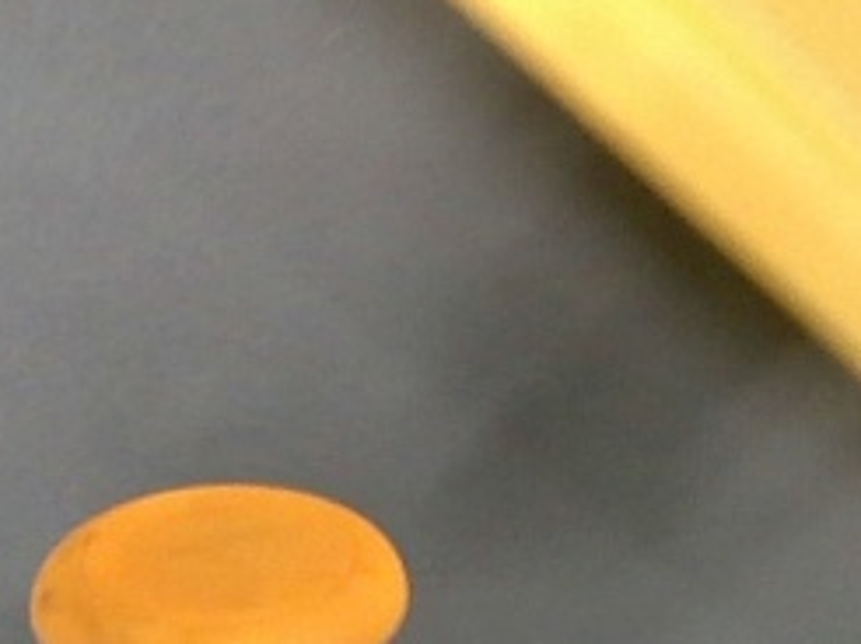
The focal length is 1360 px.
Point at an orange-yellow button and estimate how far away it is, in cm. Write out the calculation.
Location: (215, 593)
Endpoints: (33, 605), (407, 605)
Apparent span = 407 − 33 = 374 px
Actual span ≈ 3.8 cm
Depth = focal length × actual span / apparent span = 1360 × 3.8 / 374 = 13.8 cm
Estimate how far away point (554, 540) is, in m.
0.251
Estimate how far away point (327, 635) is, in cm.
13.3
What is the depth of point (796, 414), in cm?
24.2
